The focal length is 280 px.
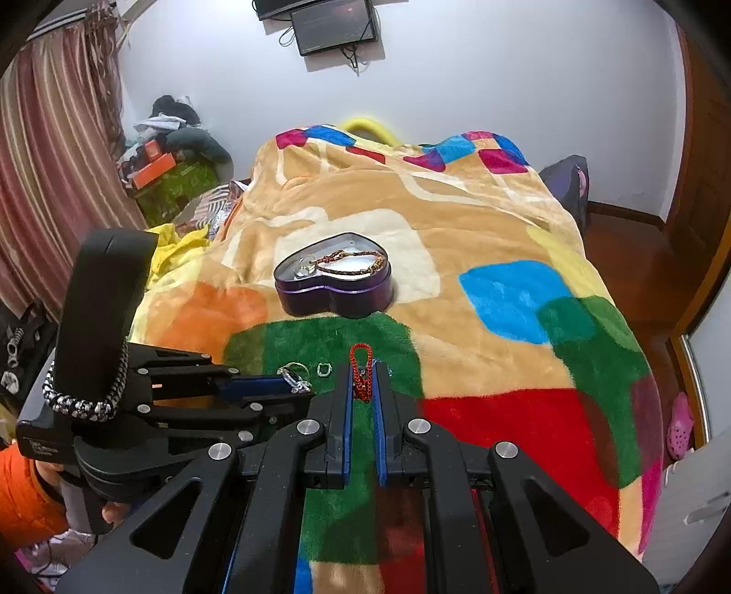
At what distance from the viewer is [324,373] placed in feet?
0.612

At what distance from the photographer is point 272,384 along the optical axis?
0.570 feet

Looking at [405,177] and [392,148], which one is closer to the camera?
[405,177]

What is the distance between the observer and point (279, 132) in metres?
1.388

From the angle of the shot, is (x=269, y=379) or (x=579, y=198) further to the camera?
(x=579, y=198)

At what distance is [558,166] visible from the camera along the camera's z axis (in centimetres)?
100.5

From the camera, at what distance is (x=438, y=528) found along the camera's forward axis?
0.042 m

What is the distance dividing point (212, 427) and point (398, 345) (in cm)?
12.7

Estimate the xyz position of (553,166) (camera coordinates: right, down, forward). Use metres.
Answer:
(1.003, -0.693, 1.054)

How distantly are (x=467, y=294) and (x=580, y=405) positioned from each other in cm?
12.9

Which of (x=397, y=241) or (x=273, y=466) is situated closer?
(x=273, y=466)

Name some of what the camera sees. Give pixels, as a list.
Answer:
- red cord bracelet [361, 366]

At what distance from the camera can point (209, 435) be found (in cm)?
10.3

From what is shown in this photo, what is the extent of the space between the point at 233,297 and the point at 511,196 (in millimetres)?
543

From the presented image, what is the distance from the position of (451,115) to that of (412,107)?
0.654 feet

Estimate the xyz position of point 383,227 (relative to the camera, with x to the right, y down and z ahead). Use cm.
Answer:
(3.1, -8.8, 32.4)

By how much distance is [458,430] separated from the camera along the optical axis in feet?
0.454

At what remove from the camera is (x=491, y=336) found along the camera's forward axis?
0.594ft
